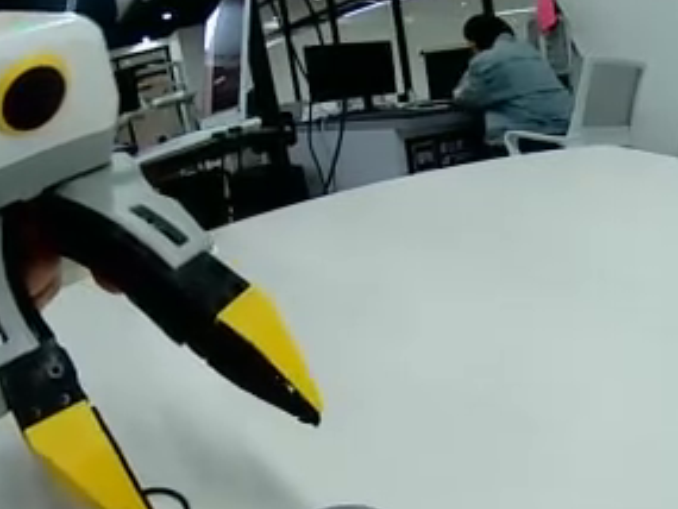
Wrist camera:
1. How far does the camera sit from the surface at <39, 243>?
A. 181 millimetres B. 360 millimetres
A
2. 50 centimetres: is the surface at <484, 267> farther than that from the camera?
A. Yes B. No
B
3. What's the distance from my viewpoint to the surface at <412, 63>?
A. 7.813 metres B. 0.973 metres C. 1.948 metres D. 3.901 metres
D
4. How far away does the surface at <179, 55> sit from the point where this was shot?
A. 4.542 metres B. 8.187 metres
A
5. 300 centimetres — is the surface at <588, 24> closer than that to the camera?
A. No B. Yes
B
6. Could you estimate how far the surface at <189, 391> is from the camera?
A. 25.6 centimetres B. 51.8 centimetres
A
